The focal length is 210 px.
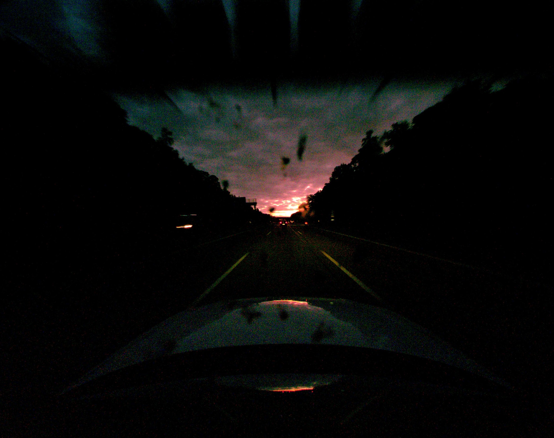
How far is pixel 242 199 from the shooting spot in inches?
2219

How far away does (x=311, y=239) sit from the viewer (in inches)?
603

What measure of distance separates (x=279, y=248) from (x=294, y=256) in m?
2.74

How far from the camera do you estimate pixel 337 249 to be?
10059 millimetres

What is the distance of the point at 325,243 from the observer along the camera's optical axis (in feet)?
41.7

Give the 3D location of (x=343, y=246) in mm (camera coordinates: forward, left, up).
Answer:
(11024, -3336, -1498)

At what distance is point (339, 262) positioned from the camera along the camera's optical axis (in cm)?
700

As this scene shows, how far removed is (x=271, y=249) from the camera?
33.9 feet

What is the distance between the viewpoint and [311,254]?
8.79 metres

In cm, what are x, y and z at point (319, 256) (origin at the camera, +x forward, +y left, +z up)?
(827, -153, -152)

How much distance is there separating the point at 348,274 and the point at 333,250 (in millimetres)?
4093

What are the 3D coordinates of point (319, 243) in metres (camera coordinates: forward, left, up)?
(12.62, -2.35, -1.52)

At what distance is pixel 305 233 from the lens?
70.8 feet

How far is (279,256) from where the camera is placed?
841 centimetres
